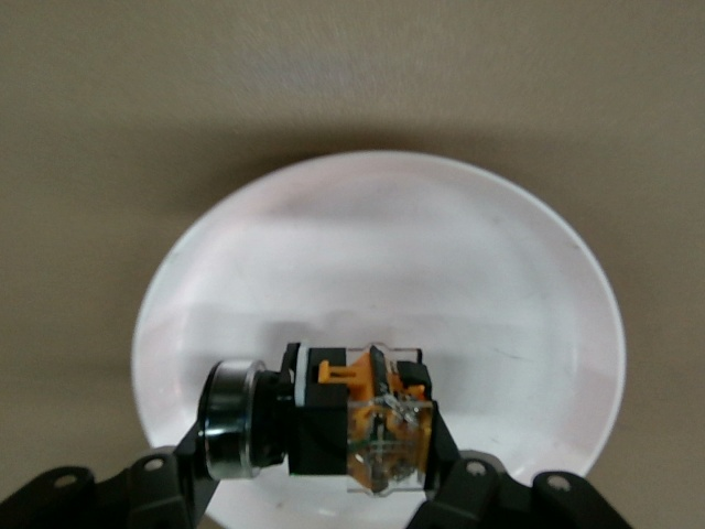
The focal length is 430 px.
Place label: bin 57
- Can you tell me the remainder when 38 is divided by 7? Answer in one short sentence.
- The remainder is 3.
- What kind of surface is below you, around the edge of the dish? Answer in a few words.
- A plain beige-brown surface
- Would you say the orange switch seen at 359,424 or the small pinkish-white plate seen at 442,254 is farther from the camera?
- Comparing the orange switch seen at 359,424 with the small pinkish-white plate seen at 442,254, the object at greater depth is the small pinkish-white plate.
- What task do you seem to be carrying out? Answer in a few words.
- Holding a part over a plate
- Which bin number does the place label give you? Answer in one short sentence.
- The label gives bin number 57.
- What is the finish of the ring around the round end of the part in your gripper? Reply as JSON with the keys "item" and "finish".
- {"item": "ring", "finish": "shiny metallic"}
